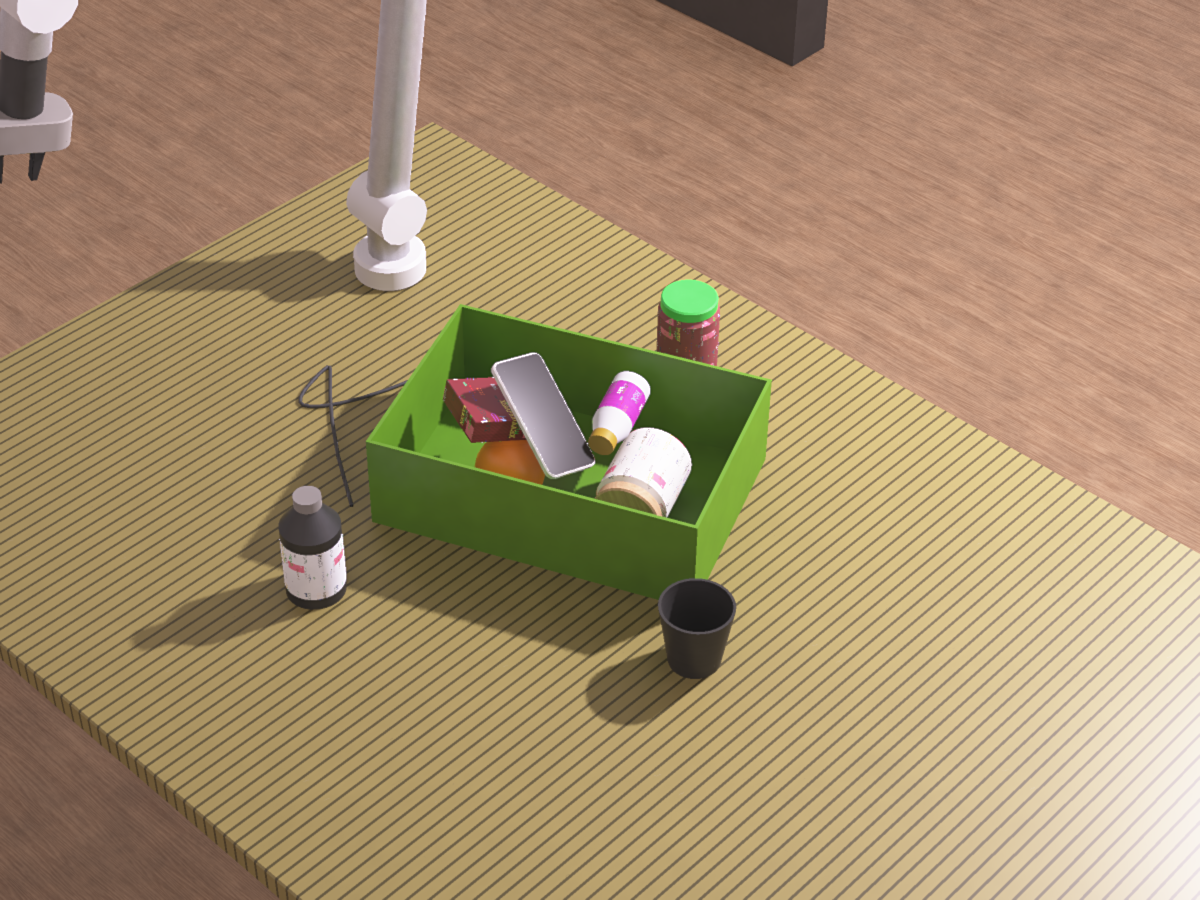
Tell me how far into the scene point column 859, row 356 sits, measured from the camera. Report lengths in m. Answer in JSON. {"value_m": 4.15}
Work out how far the bottle seen at column 618, row 412 is from the camera's viewpoint. Report lengths in m. Answer in JSON. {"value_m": 2.52}
Compute the depth of the cup seen at column 696, row 625 in camera coordinates. Report lengths in m. Answer in JSON. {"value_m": 2.39}
Where along the depth axis is point column 1187, row 200, counting from the camera? Report lengths in m. Answer in JSON. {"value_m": 4.53}
I'd like to know the distance between the cup seen at column 696, row 625 and point column 859, row 356. Report lengths in m. Answer in JSON. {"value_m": 1.83}
